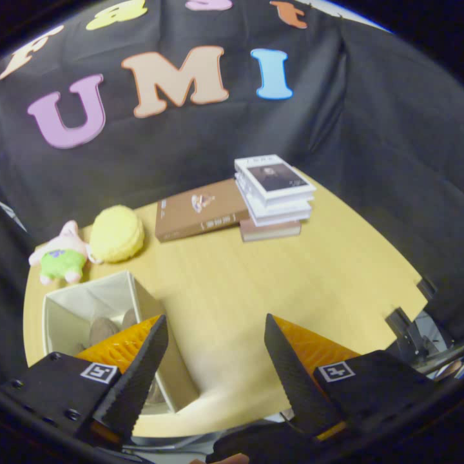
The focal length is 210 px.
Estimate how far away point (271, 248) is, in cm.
54.4
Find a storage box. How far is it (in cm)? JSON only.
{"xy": [104, 297], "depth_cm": 33.7}
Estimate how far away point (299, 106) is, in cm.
69.1
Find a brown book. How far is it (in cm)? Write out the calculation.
Pixel: (207, 208)
Edge pixels: (155, 223), (242, 198)
Span in the image = sqrt((242 - 155)^2 + (223 - 198)^2) = 91 px
Physical span: about 26.1 cm
Distance from the camera = focal length * physical span / span in the image = 210 * 26.1 / 91 = 60.2 cm
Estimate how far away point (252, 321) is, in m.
0.400
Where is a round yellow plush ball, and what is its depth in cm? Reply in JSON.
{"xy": [118, 234], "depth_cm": 49.1}
